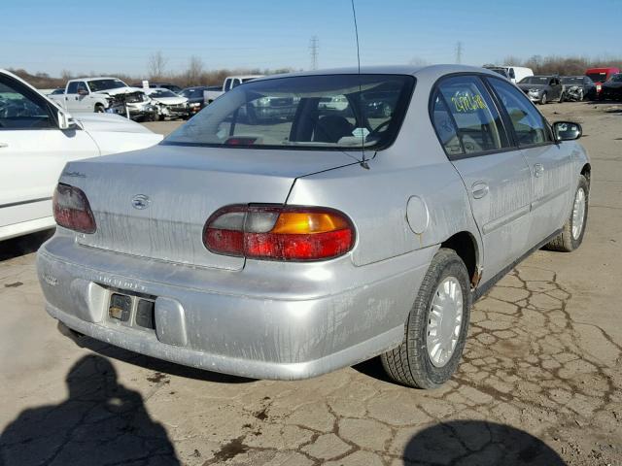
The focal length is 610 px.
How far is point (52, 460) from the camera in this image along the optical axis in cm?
254

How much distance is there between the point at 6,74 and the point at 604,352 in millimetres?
5139

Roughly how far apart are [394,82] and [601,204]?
5.12 meters

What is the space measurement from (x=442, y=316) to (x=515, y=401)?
522 mm

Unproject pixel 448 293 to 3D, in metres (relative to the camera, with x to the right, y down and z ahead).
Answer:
(0.68, 0.30, 3.01)

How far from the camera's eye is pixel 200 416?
2.86 metres

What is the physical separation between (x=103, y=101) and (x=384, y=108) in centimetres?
2299

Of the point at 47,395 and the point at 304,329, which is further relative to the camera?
the point at 47,395

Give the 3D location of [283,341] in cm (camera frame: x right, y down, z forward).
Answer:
(-10, 41, 228)

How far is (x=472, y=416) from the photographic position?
109 inches

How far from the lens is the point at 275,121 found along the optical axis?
330 cm

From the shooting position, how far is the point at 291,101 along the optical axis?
3389 millimetres

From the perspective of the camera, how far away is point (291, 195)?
90.1 inches

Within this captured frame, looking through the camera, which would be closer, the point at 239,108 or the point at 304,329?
the point at 304,329

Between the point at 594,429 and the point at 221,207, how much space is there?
1.88m

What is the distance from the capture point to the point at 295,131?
3115mm

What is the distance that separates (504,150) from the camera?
362 cm

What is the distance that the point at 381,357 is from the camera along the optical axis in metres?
2.91

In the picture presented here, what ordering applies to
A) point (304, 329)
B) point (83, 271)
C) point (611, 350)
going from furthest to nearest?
1. point (611, 350)
2. point (83, 271)
3. point (304, 329)

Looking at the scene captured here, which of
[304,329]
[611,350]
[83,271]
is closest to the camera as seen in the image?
[304,329]

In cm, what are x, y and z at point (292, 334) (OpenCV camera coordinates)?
(-7, 38, 226)

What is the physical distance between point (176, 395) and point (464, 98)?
2.27 m
